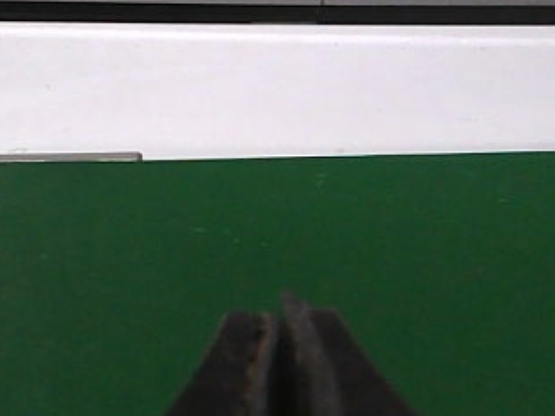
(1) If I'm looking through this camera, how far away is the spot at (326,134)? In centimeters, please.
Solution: 50.8 cm
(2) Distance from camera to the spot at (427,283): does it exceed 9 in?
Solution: yes
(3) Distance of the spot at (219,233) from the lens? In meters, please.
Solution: 0.367 m
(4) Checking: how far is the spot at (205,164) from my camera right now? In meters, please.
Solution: 0.392 m
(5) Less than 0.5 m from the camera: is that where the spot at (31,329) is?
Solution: yes
